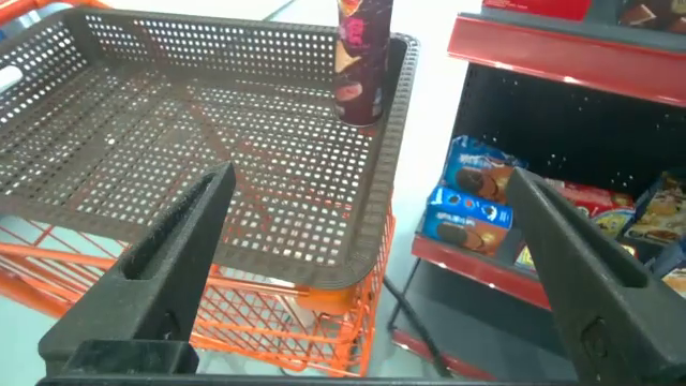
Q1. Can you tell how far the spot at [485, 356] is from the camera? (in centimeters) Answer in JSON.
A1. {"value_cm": 87.7}

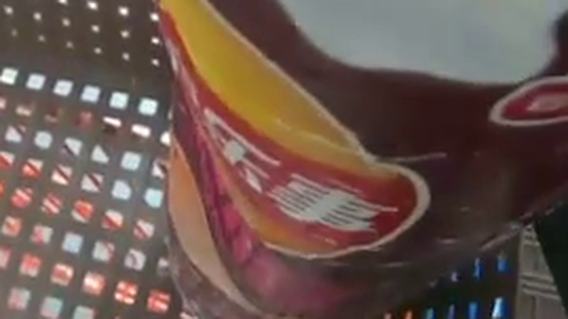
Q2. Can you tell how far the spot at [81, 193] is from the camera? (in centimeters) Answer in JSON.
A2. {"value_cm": 24.5}

